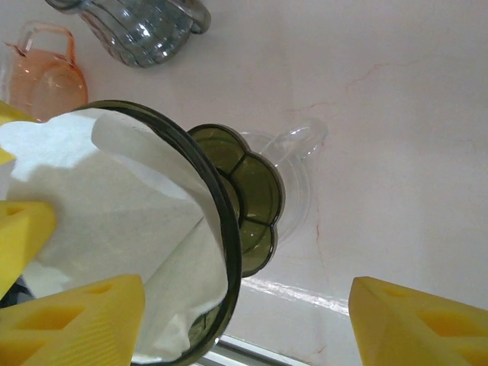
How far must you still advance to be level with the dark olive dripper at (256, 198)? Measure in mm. 82
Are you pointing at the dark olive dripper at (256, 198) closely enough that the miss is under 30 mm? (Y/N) Y.
